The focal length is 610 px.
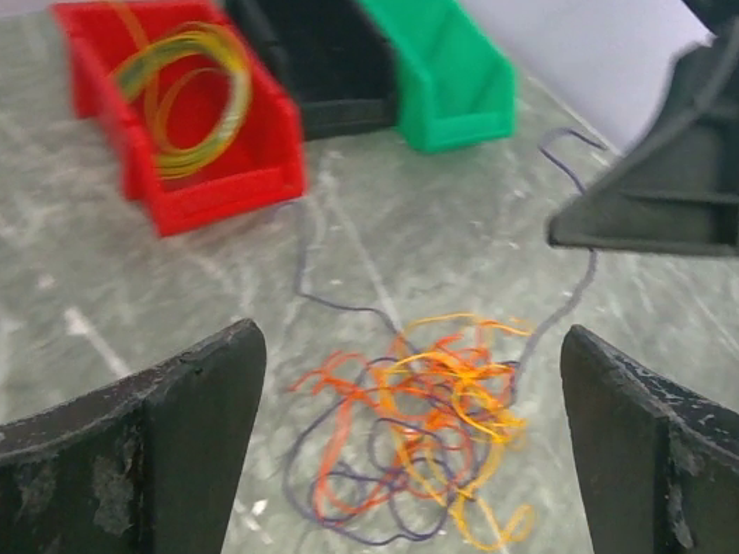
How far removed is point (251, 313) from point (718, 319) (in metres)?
0.480

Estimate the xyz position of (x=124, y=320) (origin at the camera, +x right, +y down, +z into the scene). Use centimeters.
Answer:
(-15.9, 2.8, 41.5)

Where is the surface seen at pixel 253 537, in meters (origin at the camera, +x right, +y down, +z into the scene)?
(-0.067, 0.152, 0.364)

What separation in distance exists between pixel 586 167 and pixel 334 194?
1.067 feet

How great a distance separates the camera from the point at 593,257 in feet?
1.963

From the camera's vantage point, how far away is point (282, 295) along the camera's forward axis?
46.2 centimetres

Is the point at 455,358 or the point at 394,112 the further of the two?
the point at 394,112

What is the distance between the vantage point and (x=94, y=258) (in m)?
0.434

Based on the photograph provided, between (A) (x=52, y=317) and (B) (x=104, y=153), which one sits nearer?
(A) (x=52, y=317)

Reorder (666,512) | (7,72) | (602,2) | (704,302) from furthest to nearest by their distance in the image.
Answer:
(602,2) > (704,302) > (7,72) > (666,512)

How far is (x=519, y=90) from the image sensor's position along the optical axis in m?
0.733

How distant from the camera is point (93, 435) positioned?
0.084 metres

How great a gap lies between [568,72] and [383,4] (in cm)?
30.0

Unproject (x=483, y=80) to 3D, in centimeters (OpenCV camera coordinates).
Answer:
(12.1, -20.9, 63.0)

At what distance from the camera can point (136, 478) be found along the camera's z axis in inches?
3.58

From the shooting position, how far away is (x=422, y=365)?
0.464m

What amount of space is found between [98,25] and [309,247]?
0.225 meters

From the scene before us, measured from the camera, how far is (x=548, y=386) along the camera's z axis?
489mm

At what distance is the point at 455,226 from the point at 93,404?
1.584 ft

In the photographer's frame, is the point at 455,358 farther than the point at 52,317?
Yes

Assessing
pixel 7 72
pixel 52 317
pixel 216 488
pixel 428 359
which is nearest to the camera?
pixel 216 488

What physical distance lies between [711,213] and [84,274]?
383mm

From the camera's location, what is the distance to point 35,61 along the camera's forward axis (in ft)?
1.701
